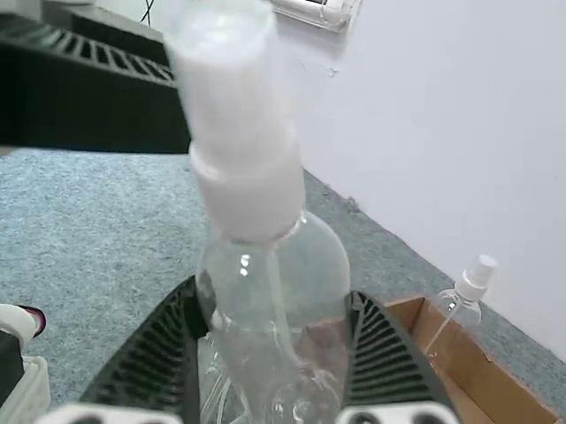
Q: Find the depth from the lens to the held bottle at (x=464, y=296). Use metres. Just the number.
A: 0.337
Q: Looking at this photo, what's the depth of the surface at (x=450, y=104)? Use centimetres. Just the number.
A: 52.6
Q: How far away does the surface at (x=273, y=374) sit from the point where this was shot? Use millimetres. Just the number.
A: 122
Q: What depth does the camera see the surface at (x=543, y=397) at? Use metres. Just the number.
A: 0.408
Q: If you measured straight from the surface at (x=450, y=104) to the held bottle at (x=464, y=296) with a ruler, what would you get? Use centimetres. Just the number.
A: 29.1
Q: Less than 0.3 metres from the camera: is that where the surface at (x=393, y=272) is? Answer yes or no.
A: no
